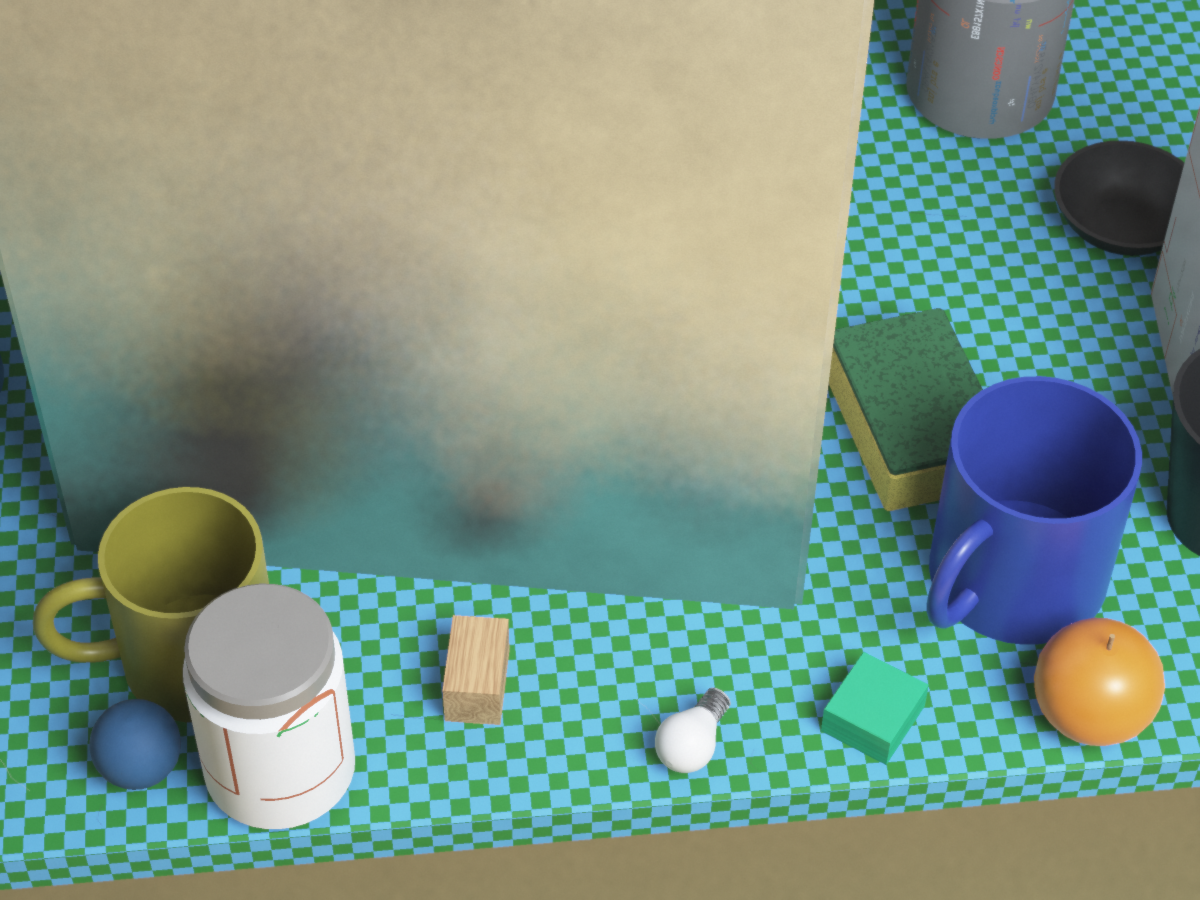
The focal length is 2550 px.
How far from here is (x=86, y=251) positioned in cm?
112.9

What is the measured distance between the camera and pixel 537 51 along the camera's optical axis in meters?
1.011

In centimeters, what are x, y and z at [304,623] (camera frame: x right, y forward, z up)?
(-13.3, 114.8, -7.8)

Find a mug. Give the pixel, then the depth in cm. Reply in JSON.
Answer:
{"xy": [163, 574], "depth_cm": 126.4}

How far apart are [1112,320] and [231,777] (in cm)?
56.0

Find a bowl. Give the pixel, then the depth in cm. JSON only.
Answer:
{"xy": [1119, 195], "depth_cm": 146.8}

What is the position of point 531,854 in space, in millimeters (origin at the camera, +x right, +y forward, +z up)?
(-51, 1913, -304)

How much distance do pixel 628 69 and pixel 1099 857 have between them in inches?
42.27

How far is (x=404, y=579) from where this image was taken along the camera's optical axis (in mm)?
1298

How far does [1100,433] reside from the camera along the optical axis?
49.63 inches

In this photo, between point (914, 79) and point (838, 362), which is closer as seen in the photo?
point (838, 362)

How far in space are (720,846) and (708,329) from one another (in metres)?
0.864

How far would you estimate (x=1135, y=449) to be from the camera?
122.6 cm

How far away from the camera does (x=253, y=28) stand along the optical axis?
40.01 inches

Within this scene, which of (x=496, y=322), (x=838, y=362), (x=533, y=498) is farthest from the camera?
(x=838, y=362)

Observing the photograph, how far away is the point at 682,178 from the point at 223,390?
0.266m

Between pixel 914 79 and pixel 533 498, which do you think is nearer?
pixel 533 498

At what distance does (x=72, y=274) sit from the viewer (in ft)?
3.747

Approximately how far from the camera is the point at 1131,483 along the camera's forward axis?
1213 millimetres
